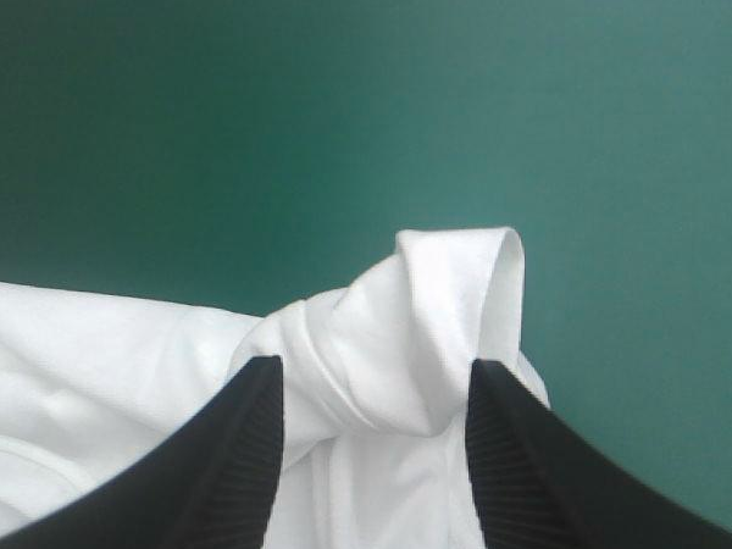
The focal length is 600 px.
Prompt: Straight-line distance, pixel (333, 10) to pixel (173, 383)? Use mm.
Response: approx. 187 mm

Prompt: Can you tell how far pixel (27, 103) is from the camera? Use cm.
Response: approx. 31.4 cm

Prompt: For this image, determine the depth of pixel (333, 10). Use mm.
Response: approx. 288 mm

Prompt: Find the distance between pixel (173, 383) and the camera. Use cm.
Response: approx. 23.8 cm

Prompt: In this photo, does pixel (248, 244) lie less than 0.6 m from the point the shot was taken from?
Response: yep

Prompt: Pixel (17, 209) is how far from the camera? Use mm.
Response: approx. 303 mm

